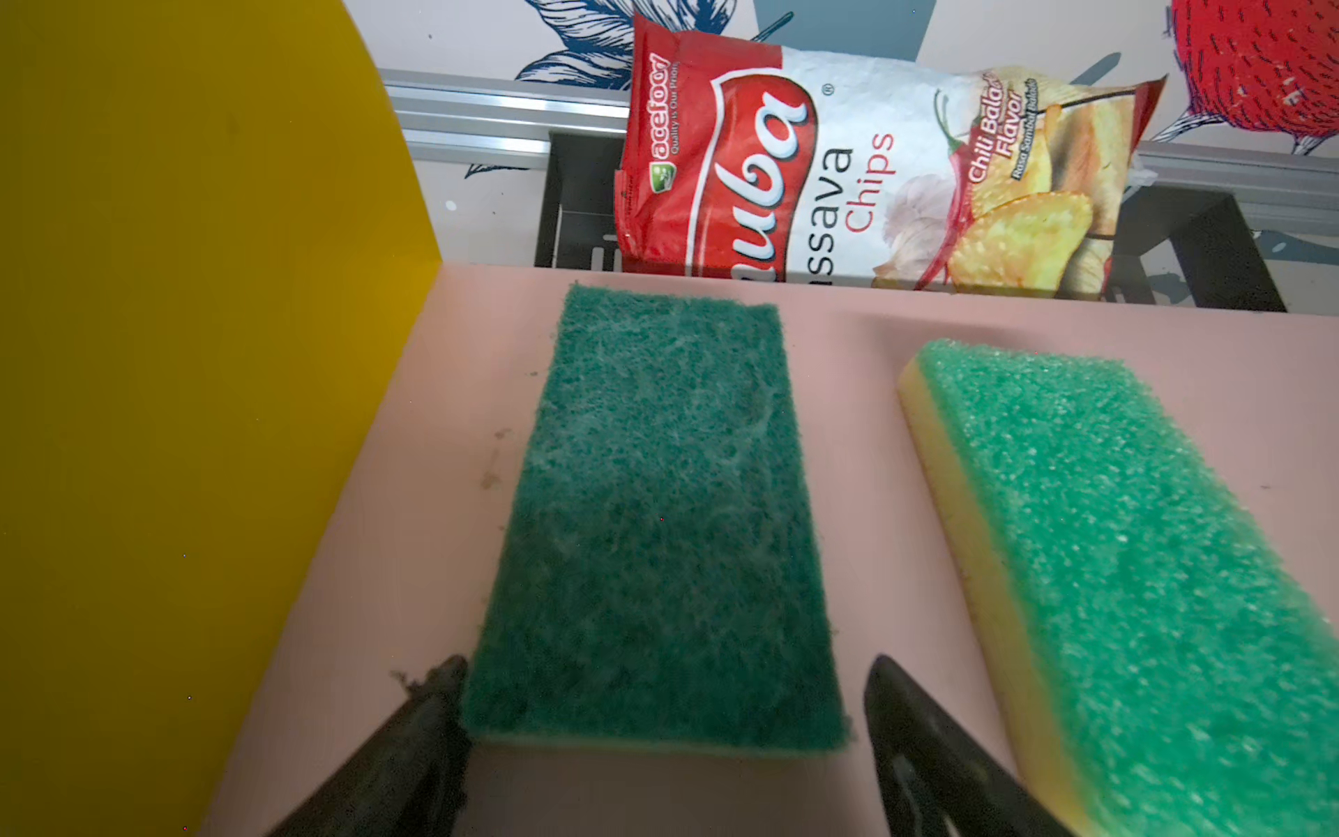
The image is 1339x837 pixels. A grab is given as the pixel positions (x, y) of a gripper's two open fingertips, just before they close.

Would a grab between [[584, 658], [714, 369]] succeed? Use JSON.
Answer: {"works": false, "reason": "too_narrow"}

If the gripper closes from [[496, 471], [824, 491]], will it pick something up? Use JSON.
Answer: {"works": true}

